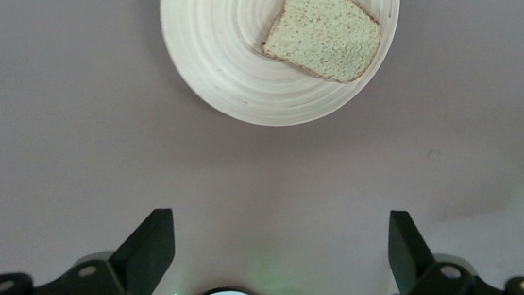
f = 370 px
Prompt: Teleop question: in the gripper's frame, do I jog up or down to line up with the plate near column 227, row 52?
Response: To aim directly at the plate near column 227, row 52, the end effector must shift, in its own frame, up.

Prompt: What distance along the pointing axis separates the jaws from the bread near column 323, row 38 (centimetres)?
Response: Around 33.1 centimetres to go.

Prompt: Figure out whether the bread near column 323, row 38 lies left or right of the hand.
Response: I'd say right.

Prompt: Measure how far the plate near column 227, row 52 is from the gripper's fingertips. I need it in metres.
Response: 0.342 metres.

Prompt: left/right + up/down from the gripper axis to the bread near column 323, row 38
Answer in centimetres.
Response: It's 3.5 centimetres to the right and 10.7 centimetres up in the gripper's frame.

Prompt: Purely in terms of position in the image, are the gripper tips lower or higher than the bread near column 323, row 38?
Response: The gripper tips are lower in the image.

